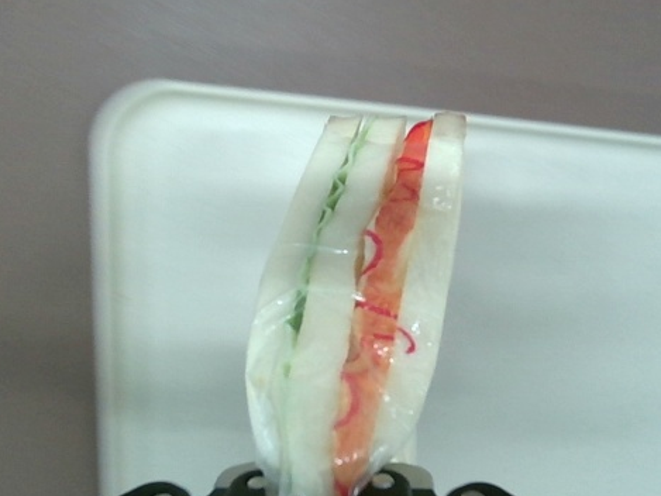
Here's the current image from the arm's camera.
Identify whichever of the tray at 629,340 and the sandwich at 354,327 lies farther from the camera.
the tray
